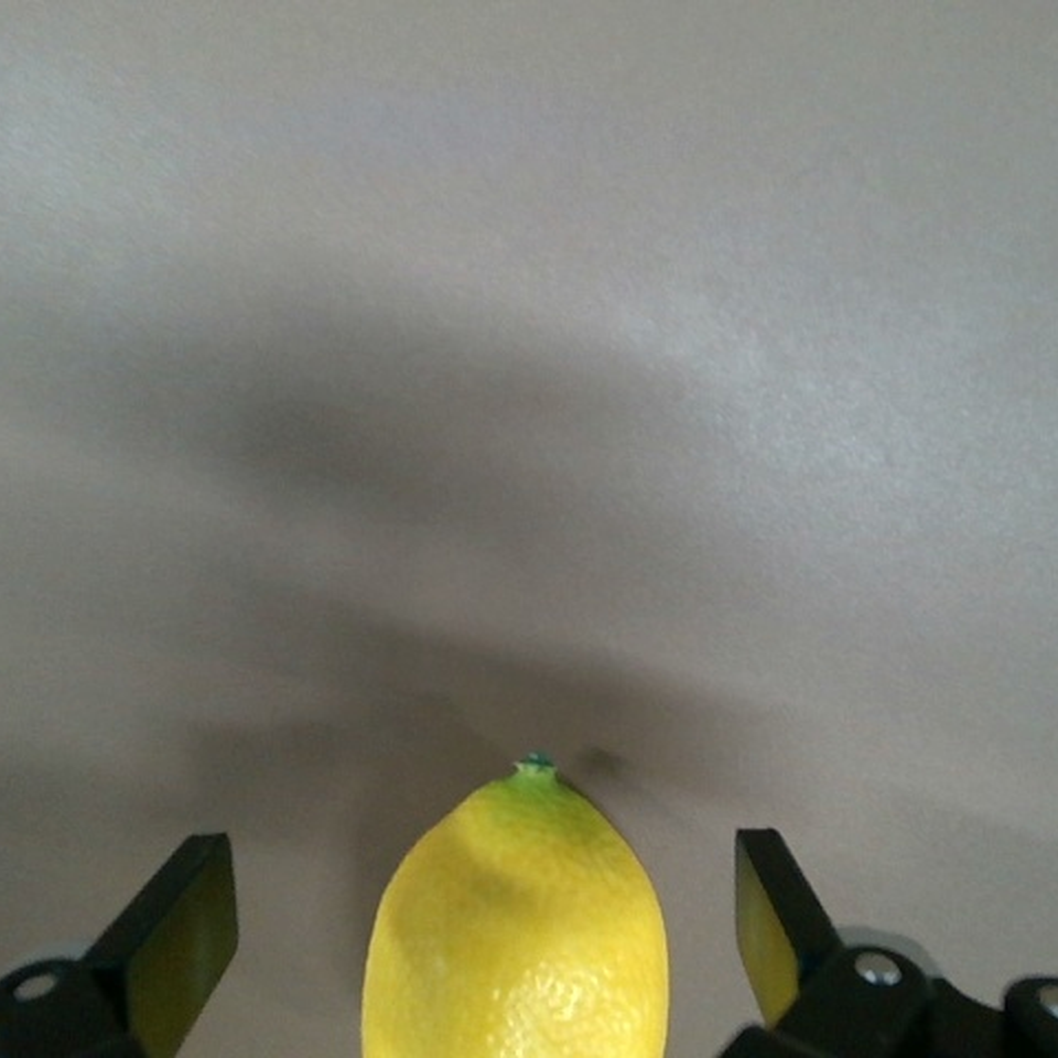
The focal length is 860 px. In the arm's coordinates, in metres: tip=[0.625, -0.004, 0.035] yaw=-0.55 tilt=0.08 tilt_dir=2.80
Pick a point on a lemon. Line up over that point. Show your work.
Lemon: pixel (519, 918)
Going straight down, the gripper lands at: (487, 842)
Gap right in the image ≈ 0.008 m
Gap up in the image ≈ -0.001 m
Image right, in the arm's axes = (cos(yaw), sin(yaw)) = (cos(-0.55), sin(-0.55)) = (0.853, -0.523)
Image up, in the arm's axes = (-sin(yaw), cos(yaw)) = (0.523, 0.853)
Move = gap right * image right + gap up * image up = 0.008 * (0.853, -0.523) + (-0.001) * (0.523, 0.853) = (0.006, -0.005) m
New position = tip + move = (0.625, -0.004) + (0.006, -0.005) = (0.631, -0.009) m
Length of the move = sqrt(0.006^2 + (-0.005)^2) = 0.008 m
Lined up before moving (within 0.02 m)? 0.008 < 0.02, so yes
